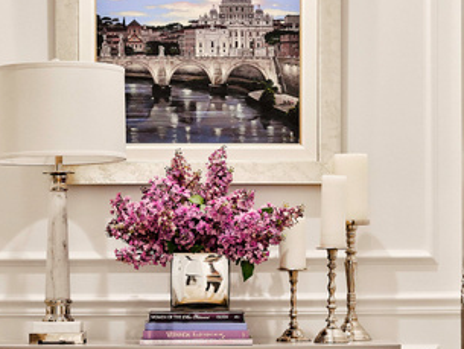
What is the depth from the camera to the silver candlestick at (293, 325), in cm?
298.8
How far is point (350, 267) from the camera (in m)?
3.014
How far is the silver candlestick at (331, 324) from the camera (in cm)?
296.5
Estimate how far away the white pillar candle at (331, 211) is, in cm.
293.0
